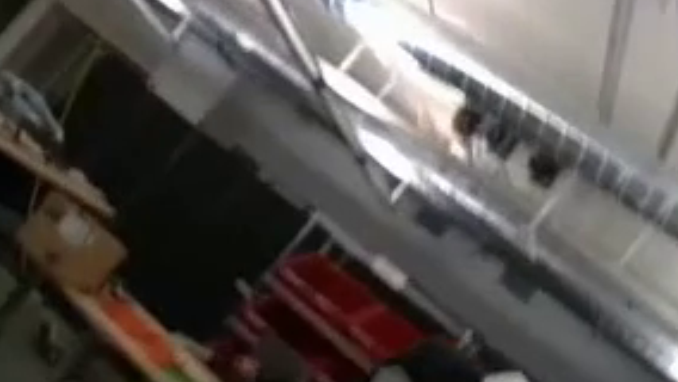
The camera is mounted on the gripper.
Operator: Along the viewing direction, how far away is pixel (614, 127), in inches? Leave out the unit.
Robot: 124.6
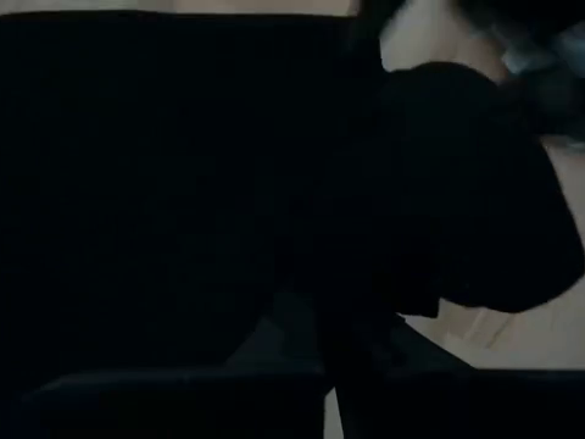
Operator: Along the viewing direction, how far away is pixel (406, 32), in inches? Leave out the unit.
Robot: 12.0
